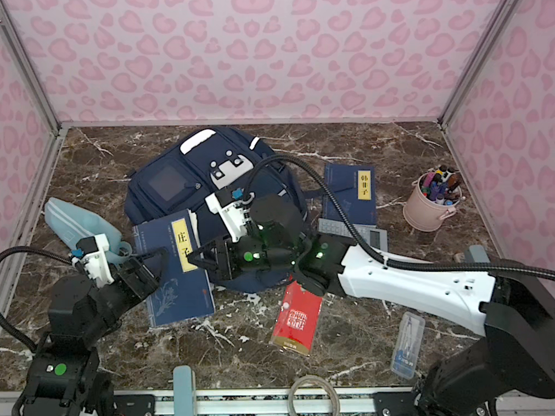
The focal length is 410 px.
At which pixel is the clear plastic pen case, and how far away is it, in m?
(407, 351), 0.807 m
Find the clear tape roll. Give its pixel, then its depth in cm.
(337, 404), 74.2 cm
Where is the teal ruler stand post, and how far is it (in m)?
(185, 378), 0.740 m
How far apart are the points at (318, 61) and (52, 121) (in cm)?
79.7
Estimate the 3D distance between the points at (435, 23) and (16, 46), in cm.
105.0
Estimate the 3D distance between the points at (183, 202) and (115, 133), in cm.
36.9
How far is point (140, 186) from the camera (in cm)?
101.0
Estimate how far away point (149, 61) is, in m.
1.11
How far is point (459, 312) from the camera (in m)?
0.47
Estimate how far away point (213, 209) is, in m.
0.70
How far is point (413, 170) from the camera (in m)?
1.12
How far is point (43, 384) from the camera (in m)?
0.56
